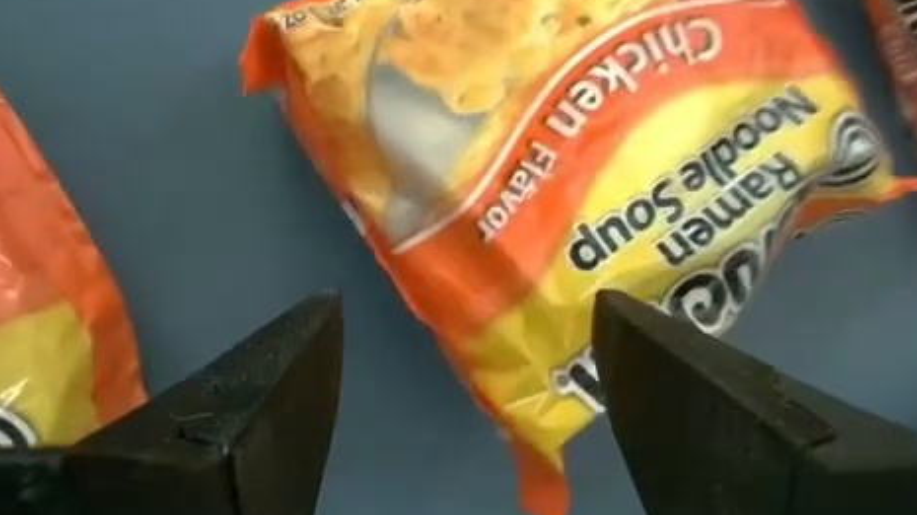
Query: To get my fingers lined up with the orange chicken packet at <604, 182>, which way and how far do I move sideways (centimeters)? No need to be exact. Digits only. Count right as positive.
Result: 3
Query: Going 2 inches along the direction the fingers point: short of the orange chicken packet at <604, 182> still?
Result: nope
